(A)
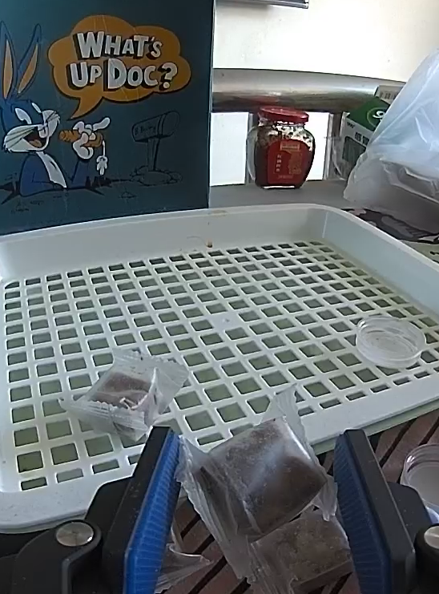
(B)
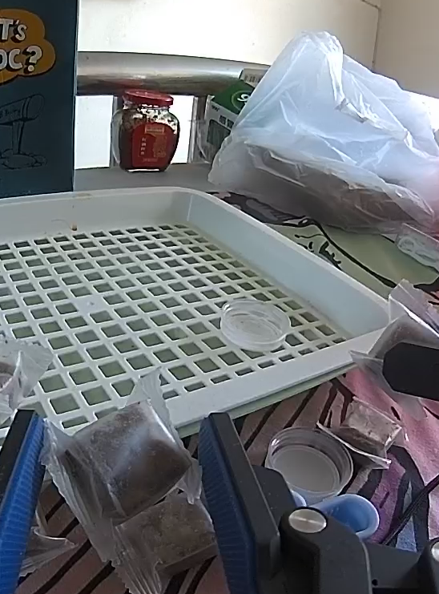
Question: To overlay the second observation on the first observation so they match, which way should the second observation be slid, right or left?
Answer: Right.

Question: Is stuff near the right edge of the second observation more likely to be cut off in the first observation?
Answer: Yes.

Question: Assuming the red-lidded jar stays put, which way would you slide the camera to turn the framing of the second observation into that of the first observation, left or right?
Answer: Left.

